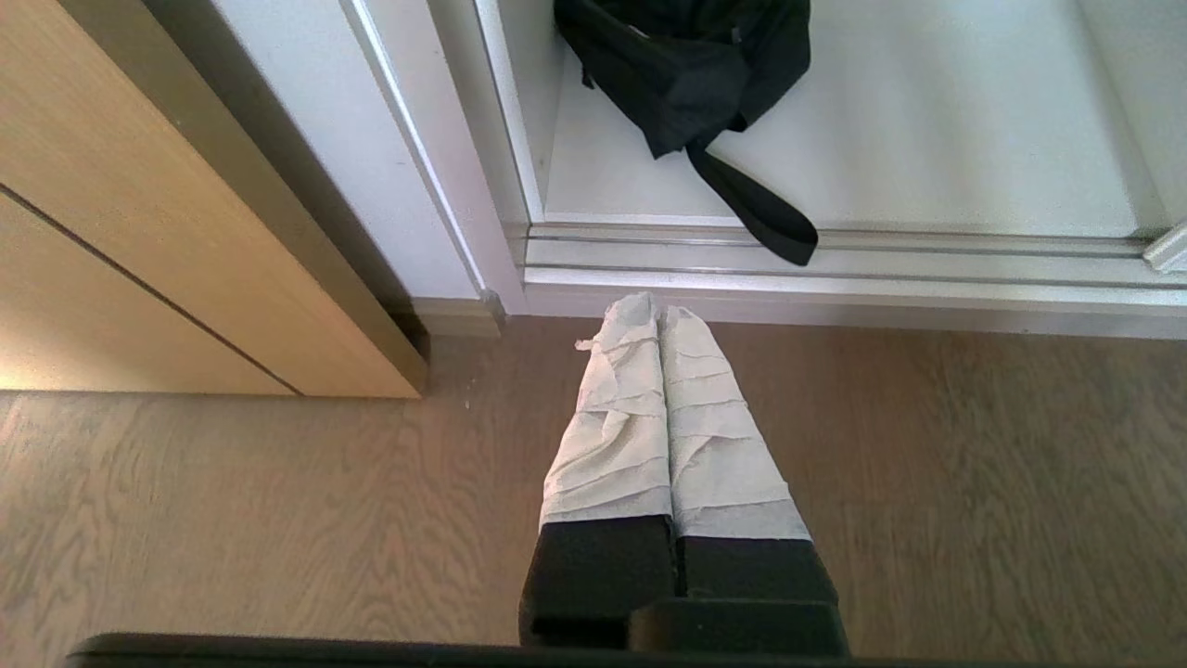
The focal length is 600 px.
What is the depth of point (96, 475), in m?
0.73
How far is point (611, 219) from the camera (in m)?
0.76
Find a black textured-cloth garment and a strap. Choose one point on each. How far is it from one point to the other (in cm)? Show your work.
Black textured-cloth garment: at (694, 61), depth ≈ 71.5 cm
Strap: at (776, 224), depth ≈ 73.0 cm
Difference in the image plane ≈ 21.7 cm
Depth difference = 73.0 - 71.5 = 1.5 cm
Total distance = √(difference in the image plane² + depth difference²) = √(21.7² + 1.5²) = 21.8 cm
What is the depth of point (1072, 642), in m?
0.61
